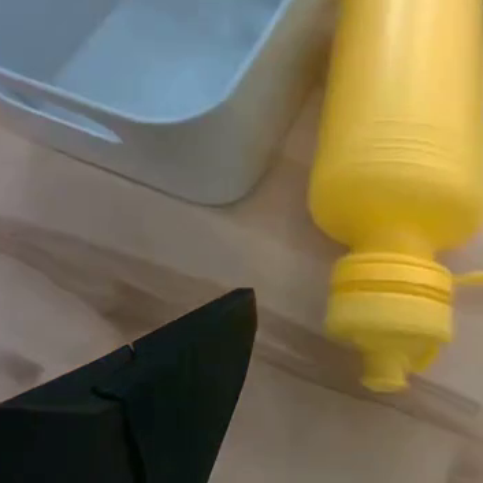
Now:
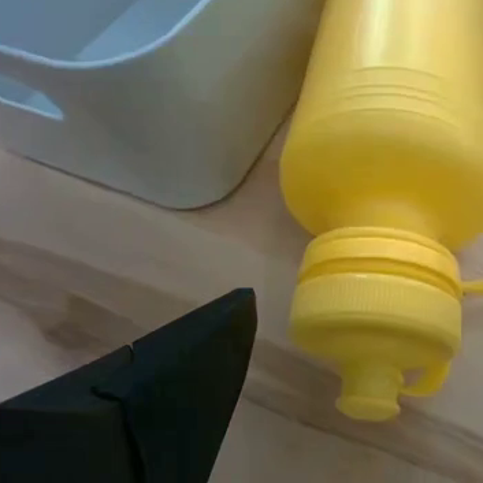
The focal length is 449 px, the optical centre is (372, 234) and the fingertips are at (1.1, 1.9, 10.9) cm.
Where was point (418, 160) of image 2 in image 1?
[424, 201]
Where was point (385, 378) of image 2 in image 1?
[396, 362]
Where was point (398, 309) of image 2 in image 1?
[410, 320]
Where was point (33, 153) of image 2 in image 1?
[66, 150]
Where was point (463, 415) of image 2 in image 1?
[444, 378]
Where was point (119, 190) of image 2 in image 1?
[149, 186]
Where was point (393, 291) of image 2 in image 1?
[404, 306]
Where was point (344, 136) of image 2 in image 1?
[366, 180]
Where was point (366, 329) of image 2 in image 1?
[384, 331]
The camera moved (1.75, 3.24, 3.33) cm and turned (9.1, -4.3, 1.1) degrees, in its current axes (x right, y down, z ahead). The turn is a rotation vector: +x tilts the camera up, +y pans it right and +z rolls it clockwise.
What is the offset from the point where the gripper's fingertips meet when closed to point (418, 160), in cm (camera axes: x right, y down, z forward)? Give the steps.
Match in image 1: (424, 201)
Lens distortion: small
Corrected for the turn = (424, 201) rotated by (-9.1, 4.3, -1.1) degrees = (459, 271)
Parallax in y = 271 − 160 = 111 px
Pixels from centre = 271 − 234 = 37 px
Depth = (focal length × move down − pixels from centre × move ahead) / parallax = (449 × 3.24 − 37 × 3.33) / 111 = (1454.76 − 123.21) / 111 = 1331.55 / 111 = 12.0 cm
Right of the camera = (x − centre x) × depth / focal length = (418 − 372) × 12.0 / 449 = 1.2 cm
Down from the camera = (y − centre y) × depth / focal length = (160 − 234) × 12.0 / 449 = -2.0 cm
Offset = (right, down, depth) − fingertips = (1.2, -2.0, 12.0) − (1.1, 1.9, 10.9) = (0.1, -3.9, 1.1) cm
If I closed now, would that point be between the fingertips? no
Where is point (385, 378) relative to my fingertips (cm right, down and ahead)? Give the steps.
Match in image 1: (396, 362)
Lens distortion: small
Corrected for the turn = (396, 362) rotated by (-9.1, 4.3, -1.1) degrees = (436, 444)
Parallax in y = 444 − 378 = 66 px
Pixels from centre = 444 − 234 = 210 px
Depth = (focal length × move down − pixels from centre × move ahead) / parallax = (449 × 3.24 − 210 × 3.33) / 66 = (1454.76 − 699.3) / 66 = 755.46 / 66 = 11.4 cm
Right of the camera = (x − centre x) × depth / focal length = (385 − 372) × 11.4 / 449 = 0.3 cm
Down from the camera = (y − centre y) × depth / focal length = (378 − 234) × 11.4 / 449 = 3.7 cm
Offset = (right, down, depth) − fingertips = (0.3, 3.7, 11.4) − (1.1, 1.9, 10.9) = (-0.8, 1.8, 0.5) cm
If I closed now, would that point be between the fingertips? no
